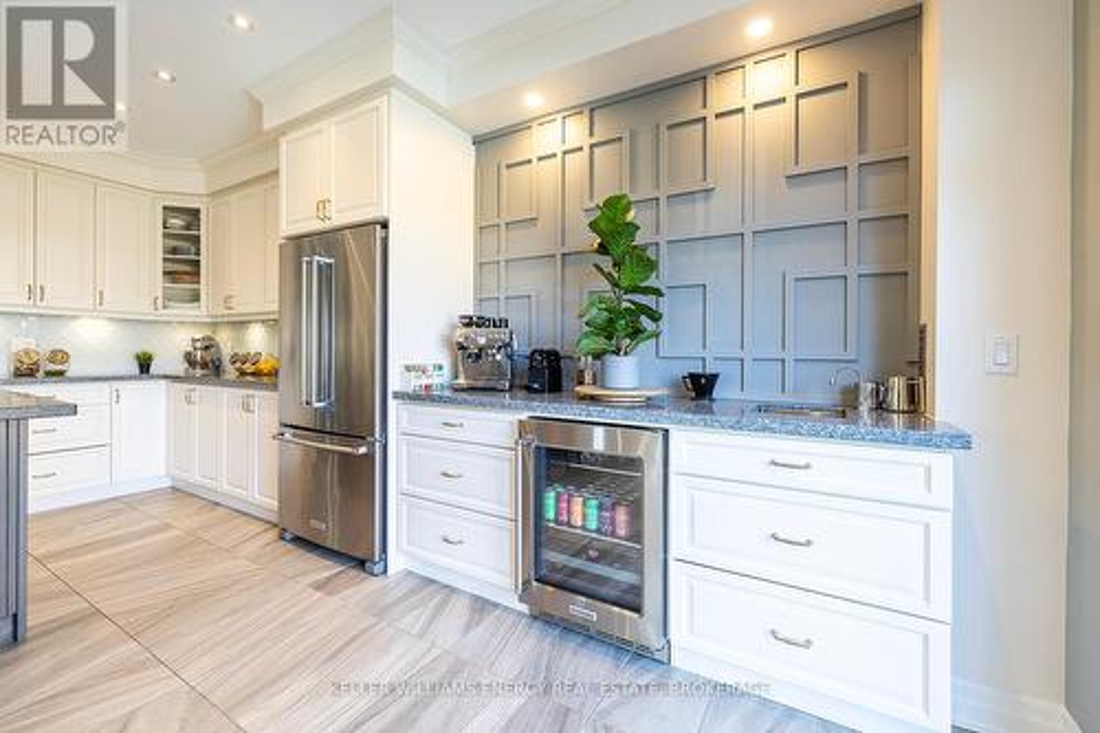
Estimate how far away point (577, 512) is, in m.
1.958
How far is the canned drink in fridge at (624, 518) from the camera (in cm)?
185.4
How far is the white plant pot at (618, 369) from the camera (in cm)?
206.4
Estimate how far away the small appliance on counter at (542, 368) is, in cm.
252.3
